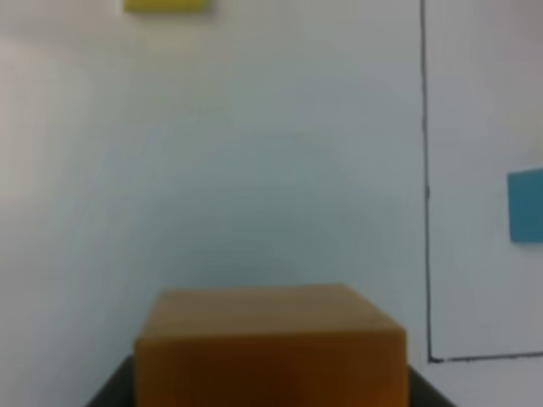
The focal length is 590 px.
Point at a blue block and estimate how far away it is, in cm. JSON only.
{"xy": [527, 183], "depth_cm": 32.2}
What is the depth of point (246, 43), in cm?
29.3
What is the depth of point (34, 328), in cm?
26.9
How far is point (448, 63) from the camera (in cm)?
32.1
